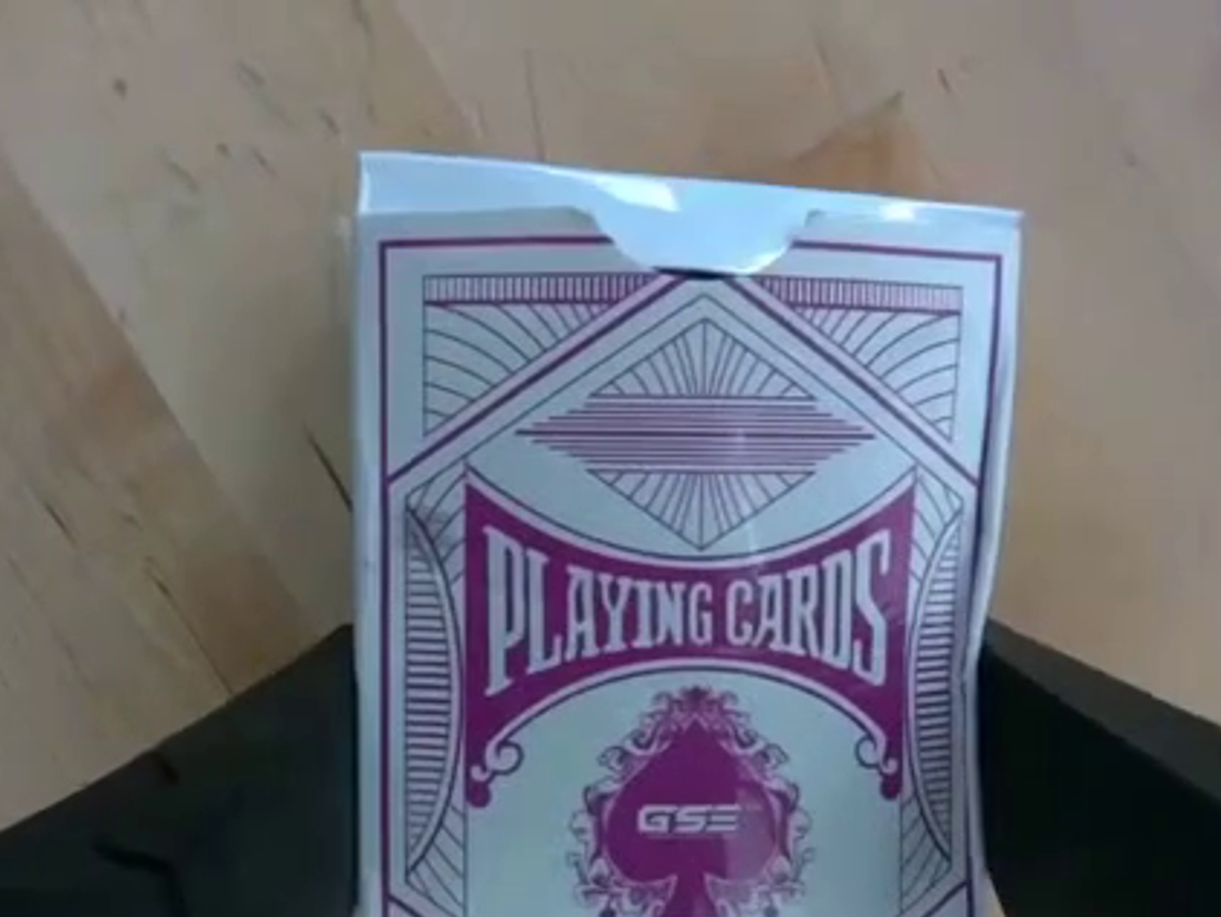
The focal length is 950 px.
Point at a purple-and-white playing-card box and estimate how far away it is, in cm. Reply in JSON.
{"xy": [690, 363], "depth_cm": 8.2}
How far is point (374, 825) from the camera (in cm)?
8.5
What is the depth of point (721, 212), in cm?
8.2
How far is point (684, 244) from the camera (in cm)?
8.2
